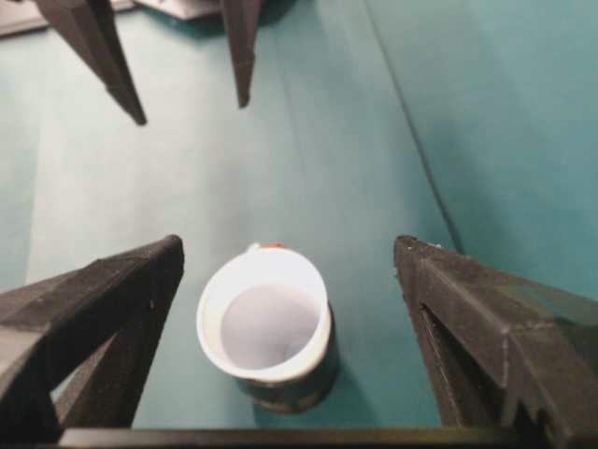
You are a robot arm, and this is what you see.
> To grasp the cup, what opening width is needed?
Approx. 0.071 m.
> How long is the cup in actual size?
Approx. 0.103 m.
